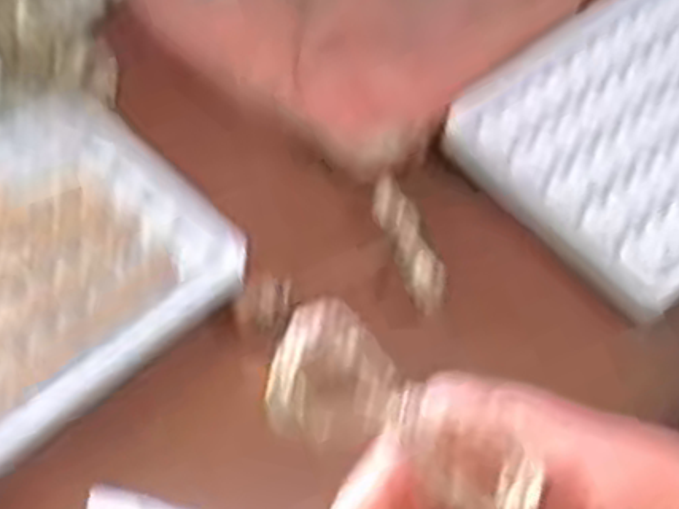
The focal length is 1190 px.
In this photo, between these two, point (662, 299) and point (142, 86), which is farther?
point (142, 86)

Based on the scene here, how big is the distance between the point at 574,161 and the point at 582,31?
58 millimetres

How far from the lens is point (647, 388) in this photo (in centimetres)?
38.2

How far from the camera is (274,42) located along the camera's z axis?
0.43 metres

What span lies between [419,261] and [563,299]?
5.0 cm

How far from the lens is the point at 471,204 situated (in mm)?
418

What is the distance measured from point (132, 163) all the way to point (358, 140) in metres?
0.08

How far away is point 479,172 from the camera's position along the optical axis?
0.41m

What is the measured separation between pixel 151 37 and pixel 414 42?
0.314ft

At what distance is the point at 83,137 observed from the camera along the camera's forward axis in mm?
402

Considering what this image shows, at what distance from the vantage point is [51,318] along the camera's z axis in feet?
1.19

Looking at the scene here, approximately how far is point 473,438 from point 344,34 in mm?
243

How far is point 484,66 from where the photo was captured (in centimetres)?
42.2

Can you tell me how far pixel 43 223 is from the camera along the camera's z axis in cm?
37.5

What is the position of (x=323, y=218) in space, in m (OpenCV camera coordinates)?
(-0.006, -0.012, 0.410)

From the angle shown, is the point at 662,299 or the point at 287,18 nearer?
the point at 662,299

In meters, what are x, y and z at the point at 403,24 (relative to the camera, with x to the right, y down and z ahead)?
(0.023, -0.083, 0.433)

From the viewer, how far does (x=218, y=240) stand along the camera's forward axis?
0.38 m

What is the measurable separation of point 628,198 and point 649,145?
0.97 inches

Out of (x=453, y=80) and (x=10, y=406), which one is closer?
(x=10, y=406)

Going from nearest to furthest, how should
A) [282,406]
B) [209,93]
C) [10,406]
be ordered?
1. [282,406]
2. [10,406]
3. [209,93]

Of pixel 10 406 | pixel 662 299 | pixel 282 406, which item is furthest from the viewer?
pixel 662 299

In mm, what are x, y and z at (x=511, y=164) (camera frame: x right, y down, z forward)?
(57, -30, 408)
